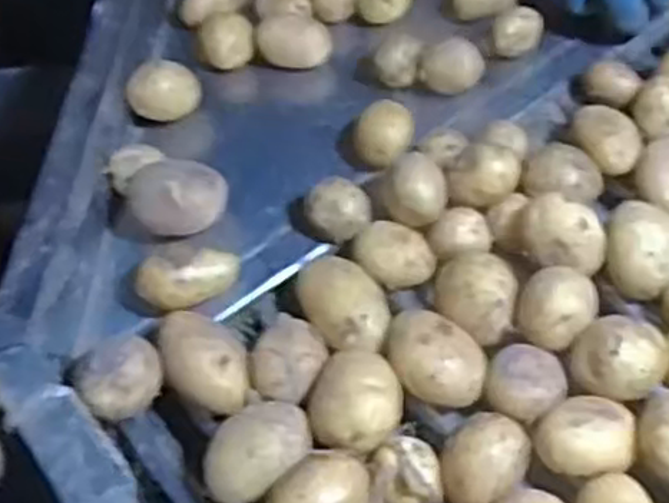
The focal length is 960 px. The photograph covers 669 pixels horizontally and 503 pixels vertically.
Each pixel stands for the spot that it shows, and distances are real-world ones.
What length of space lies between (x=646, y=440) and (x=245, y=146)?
1.050 ft

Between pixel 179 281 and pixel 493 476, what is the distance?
0.647 ft

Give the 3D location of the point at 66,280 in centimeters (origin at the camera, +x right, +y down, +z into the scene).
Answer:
(-14.7, 1.5, 53.2)

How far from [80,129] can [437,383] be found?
26.5 centimetres

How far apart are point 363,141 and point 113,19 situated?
192 mm

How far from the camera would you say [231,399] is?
0.489 m

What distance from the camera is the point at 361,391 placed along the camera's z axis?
1.502 feet

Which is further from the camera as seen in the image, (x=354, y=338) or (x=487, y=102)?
(x=487, y=102)

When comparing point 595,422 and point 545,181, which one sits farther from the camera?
point 545,181

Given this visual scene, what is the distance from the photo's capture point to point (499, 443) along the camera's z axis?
0.448 m

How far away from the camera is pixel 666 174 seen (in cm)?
52.6

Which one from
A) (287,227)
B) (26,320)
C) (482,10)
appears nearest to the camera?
(26,320)

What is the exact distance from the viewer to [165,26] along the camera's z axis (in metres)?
0.708

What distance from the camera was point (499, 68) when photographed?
2.103 ft

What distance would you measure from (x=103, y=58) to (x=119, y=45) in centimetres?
1.5

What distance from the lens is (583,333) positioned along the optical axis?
18.88 inches

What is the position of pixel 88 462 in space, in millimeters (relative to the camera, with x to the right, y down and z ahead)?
(-113, 96, 449)

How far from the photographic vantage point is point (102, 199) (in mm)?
586

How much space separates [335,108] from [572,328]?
9.69 inches

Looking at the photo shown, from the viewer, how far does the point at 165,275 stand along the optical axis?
523 millimetres

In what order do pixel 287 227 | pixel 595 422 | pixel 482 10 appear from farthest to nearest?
pixel 482 10 → pixel 287 227 → pixel 595 422

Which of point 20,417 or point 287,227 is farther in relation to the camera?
point 287,227

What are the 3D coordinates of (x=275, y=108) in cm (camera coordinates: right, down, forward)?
(-4.0, -9.7, 64.8)
